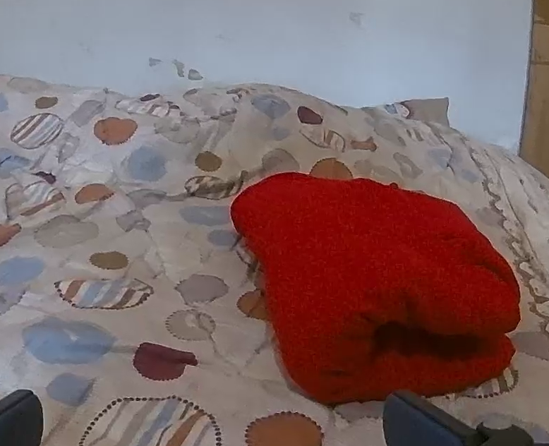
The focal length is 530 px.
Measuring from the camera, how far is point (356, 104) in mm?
1617

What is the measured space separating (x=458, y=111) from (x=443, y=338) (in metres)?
1.45

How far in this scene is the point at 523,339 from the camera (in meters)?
0.41

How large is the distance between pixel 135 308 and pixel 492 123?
1.55m

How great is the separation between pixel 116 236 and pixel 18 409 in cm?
44.0

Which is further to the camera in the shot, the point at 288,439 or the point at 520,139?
the point at 520,139

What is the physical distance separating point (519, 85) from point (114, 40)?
132.4 cm

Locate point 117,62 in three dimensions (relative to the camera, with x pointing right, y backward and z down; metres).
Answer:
(-0.475, -1.537, -0.507)

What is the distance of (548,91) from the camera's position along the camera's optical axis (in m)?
1.47

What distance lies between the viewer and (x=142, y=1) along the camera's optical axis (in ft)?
4.86

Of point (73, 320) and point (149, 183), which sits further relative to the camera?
point (149, 183)

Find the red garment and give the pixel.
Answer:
(372, 281)

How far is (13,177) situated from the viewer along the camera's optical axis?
23.87 inches

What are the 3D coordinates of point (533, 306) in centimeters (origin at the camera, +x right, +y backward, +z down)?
(26.2, -48.1, 7.8)

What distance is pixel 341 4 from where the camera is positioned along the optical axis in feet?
4.99

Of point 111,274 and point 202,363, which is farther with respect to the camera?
point 111,274

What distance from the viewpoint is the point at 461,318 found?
324 mm

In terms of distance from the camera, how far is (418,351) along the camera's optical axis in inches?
13.43
